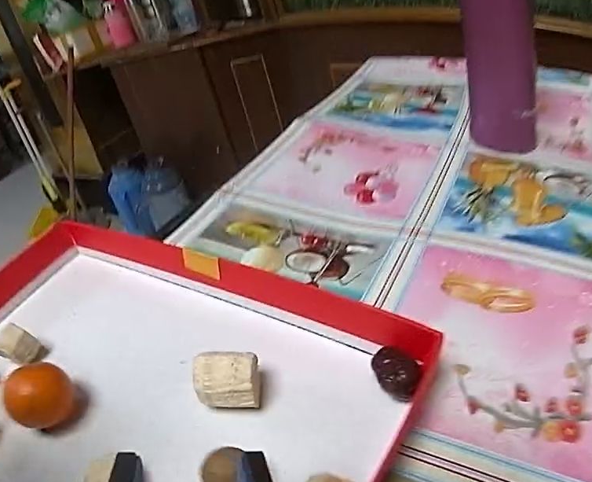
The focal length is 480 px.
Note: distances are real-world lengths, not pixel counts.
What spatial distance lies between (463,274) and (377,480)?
0.499 feet

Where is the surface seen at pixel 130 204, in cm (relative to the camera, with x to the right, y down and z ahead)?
(-58.5, -14.3, 167.5)

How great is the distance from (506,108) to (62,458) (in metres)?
0.401

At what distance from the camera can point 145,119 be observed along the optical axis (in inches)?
65.07

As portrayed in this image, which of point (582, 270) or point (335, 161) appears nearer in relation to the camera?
point (582, 270)

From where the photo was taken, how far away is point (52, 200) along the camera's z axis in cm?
218.2

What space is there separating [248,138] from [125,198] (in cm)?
49.9

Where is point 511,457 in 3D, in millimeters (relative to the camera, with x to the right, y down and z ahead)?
(94, 81, 173)

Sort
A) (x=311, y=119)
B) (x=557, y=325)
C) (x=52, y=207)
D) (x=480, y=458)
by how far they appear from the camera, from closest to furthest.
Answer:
(x=480, y=458), (x=557, y=325), (x=311, y=119), (x=52, y=207)

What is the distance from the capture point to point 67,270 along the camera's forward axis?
31.1 cm

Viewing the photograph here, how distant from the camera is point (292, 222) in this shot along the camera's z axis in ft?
1.103

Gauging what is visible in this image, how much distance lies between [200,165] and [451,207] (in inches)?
56.27

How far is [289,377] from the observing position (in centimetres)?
21.6

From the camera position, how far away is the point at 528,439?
178mm

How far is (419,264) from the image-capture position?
0.282 metres

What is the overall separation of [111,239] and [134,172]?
4.833 feet

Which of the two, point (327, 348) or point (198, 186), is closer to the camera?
point (327, 348)

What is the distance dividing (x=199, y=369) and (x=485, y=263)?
17.9 cm

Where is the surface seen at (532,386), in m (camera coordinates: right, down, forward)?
(0.114, 0.059, 0.200)

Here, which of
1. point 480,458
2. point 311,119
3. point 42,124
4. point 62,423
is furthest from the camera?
point 42,124

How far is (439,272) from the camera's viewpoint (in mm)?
275

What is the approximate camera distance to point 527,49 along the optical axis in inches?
13.45

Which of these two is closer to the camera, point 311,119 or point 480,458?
point 480,458
